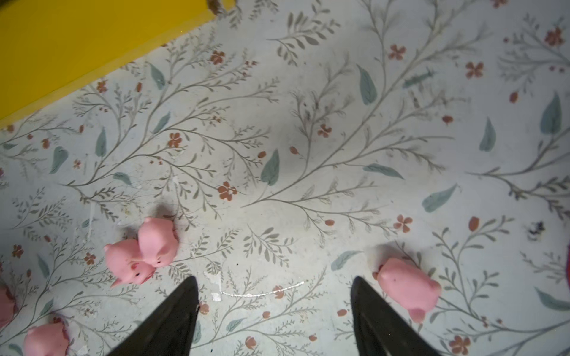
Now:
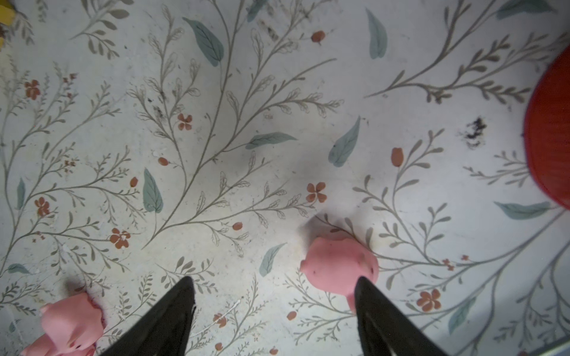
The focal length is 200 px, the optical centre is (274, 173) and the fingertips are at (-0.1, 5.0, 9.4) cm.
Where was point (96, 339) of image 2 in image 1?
[166, 264]
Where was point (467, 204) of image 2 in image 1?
[514, 280]
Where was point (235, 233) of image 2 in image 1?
[325, 227]
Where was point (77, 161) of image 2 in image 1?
[224, 120]
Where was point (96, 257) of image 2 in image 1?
[198, 197]
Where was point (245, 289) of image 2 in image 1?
[312, 275]
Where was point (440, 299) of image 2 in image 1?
[469, 347]
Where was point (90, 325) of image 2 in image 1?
[171, 249]
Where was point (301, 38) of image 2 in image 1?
[435, 114]
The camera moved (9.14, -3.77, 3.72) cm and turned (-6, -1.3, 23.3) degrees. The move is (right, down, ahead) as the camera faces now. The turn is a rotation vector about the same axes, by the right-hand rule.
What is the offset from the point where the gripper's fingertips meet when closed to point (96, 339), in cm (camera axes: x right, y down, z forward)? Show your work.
Same point in image 1: (166, 264)
Lens distortion: small
Corrected for the turn = (166, 264) rotated by (6, 1.3, -23.3) degrees = (215, 271)
Disparity in x = 215 - 96 = 119 px
Pixels from centre = 215 - 274 = -59 px
Depth = (focal length × move right - pixels from centre × move ahead) / disparity = (200 × 9.14 - (-59) × 3.72) / 119 = (1828 - (-219.48)) / 119 = 2047.48 / 119 = 17.2 cm
Right of the camera ≈ -15.4 cm
Down from the camera ≈ 13.5 cm
Offset = (right, down, depth) - fingertips = (-15.4, 13.5, 17.2) - (-0.1, 5.0, 9.4) = (-15.3, 8.5, 7.8) cm
Between the fingers? no
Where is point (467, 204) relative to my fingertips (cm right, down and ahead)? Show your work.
Same point in image 1: (514, 280)
Lens distortion: small
Corrected for the turn = (514, 280) rotated by (6, 1.3, -23.3) degrees = (538, 155)
Disparity in x = 538 - 467 = 71 px
Pixels from centre = 538 - 274 = 264 px
Depth = (focal length × move right - pixels from centre × move ahead) / disparity = (200 × 9.14 - 264 × 3.72) / 71 = (1828 - 982.08) / 71 = 845.92 / 71 = 11.9 cm
Right of the camera = (x - centre x) × depth / focal length = (467 - 274) × 11.9 / 200 = 11.5 cm
Down from the camera = (y - centre y) × depth / focal length = (204 - 173) × 11.9 / 200 = 1.8 cm
Offset = (right, down, depth) - fingertips = (11.5, 1.8, 11.9) - (-0.1, 5.0, 9.4) = (11.6, -3.2, 2.5) cm
Between the fingers? no
